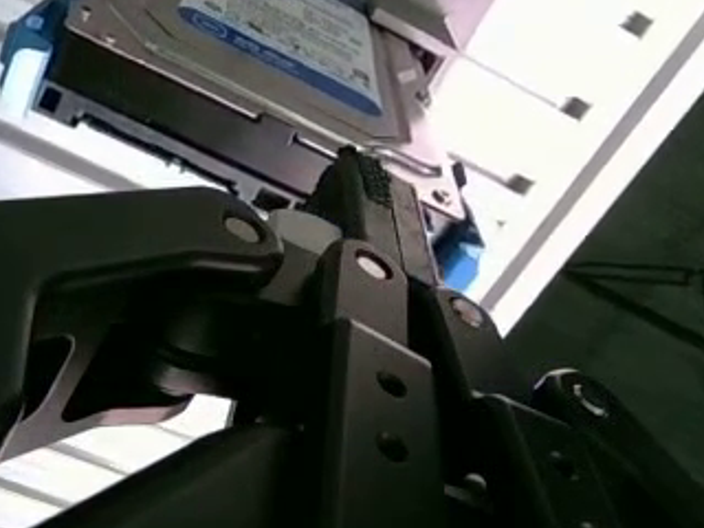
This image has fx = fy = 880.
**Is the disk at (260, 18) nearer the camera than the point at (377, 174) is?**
no

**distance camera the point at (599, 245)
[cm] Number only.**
134.2

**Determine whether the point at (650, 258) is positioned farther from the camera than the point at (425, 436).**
yes

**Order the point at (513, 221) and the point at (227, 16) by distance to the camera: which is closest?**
point at (227, 16)

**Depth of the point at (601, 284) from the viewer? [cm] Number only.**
136.9

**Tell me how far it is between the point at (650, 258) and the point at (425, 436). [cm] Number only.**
134.1

